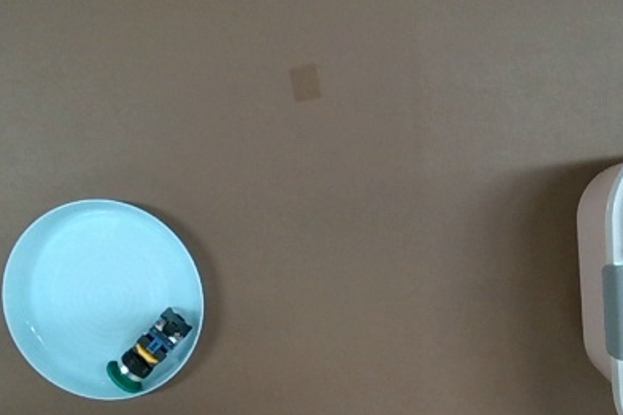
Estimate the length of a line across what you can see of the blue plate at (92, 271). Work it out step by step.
Real size ≈ 18.5 cm
Opposite edges: (3, 300), (202, 300)
Size in the image = 202 - 3 = 199 px
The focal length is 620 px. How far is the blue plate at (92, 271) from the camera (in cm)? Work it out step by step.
Depth = focal length · real size / size in the image = 620 · 18.5 / 199 = 57.6 cm
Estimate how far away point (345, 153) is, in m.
0.545
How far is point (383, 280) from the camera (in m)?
0.563
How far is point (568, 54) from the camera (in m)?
0.526
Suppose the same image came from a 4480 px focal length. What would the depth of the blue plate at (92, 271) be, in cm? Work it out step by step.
Depth = focal length · real size / size in the image = 4480 · 18.5 / 199 = 416.5 cm
